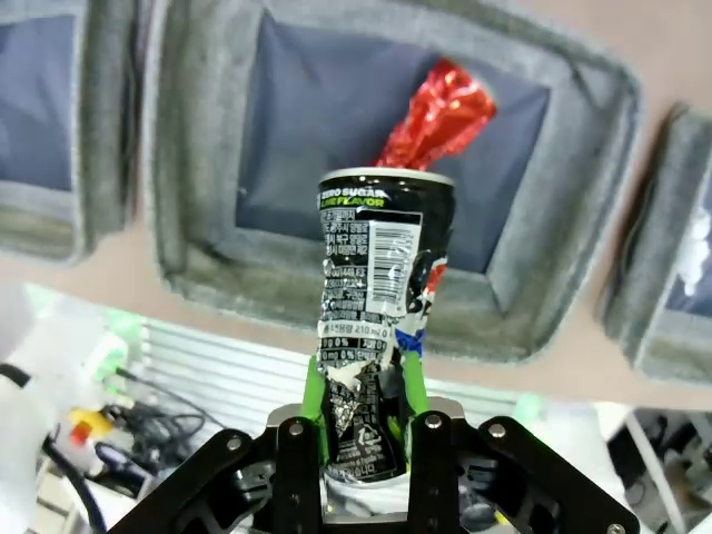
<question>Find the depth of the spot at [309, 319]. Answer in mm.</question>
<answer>Around 276 mm.</answer>
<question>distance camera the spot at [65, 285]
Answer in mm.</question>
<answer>Estimated at 358 mm.</answer>
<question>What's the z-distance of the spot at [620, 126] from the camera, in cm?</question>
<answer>It's about 20.1 cm away.</answer>
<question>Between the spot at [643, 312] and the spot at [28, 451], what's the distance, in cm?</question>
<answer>About 64.7 cm apart.</answer>
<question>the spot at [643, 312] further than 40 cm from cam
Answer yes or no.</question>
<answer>No.</answer>
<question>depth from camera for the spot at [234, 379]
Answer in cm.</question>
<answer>59.4 cm, roughly.</answer>
